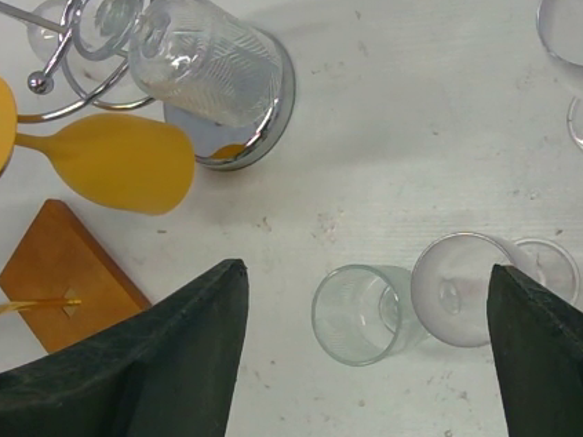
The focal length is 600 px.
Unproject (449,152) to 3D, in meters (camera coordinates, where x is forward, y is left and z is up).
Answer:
(0.493, -0.135, 0.056)

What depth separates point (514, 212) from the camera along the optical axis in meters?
0.46

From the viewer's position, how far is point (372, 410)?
50.9cm

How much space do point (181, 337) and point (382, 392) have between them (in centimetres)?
43.5

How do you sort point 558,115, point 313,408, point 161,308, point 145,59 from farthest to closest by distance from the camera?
point 313,408
point 558,115
point 145,59
point 161,308

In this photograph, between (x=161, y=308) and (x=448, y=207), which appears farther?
(x=448, y=207)

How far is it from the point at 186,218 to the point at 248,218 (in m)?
0.07

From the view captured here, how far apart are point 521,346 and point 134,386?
0.07 meters

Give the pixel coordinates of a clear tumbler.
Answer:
(353, 313)

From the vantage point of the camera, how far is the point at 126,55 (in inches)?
13.94

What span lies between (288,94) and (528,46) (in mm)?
226

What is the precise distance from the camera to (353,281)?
0.40 meters

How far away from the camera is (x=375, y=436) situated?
0.51 metres

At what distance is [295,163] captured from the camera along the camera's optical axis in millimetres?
570

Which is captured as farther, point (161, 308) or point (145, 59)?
point (145, 59)

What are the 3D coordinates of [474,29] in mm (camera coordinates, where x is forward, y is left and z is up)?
(490, -157, 162)

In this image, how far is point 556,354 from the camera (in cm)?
8.8

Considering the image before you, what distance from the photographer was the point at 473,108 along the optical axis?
0.48m
